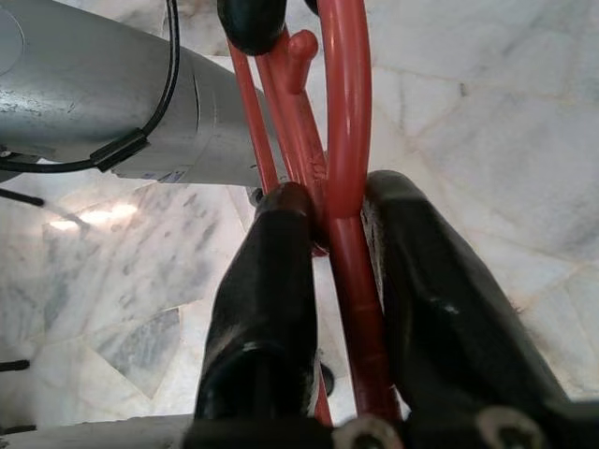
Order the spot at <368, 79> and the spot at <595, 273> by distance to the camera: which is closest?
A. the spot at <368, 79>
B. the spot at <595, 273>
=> A
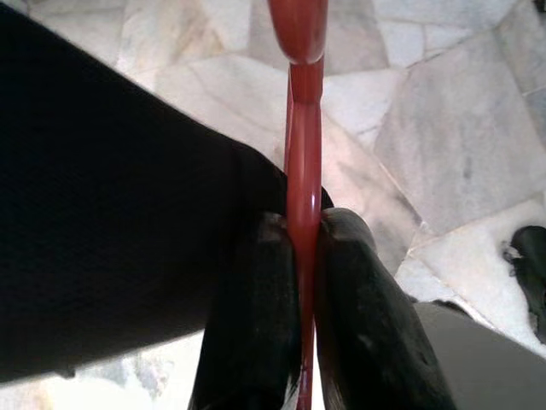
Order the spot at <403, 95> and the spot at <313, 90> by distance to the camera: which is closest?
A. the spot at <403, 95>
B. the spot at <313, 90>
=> B
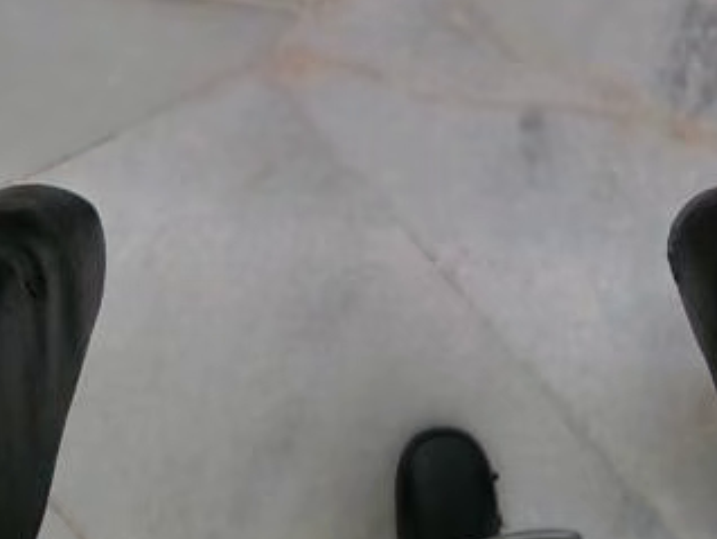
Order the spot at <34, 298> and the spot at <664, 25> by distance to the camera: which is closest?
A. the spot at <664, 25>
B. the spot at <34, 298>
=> B
